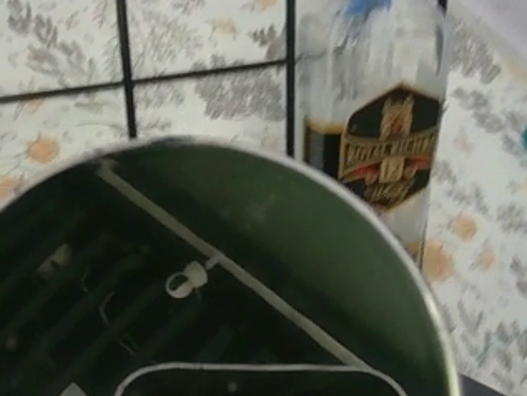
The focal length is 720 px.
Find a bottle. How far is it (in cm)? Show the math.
Pixel: (374, 29)
Opposite edges: (297, 36), (446, 48)
Size in the image = √((446 − 297)² + (48 − 36)²) = 149 px
Real size ≈ 7.3 cm
Depth = focal length × real size / size in the image = 720 × 7.3 / 149 = 35.3 cm
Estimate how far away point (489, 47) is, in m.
0.565
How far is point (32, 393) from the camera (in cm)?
9.1
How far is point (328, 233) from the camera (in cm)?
9.5
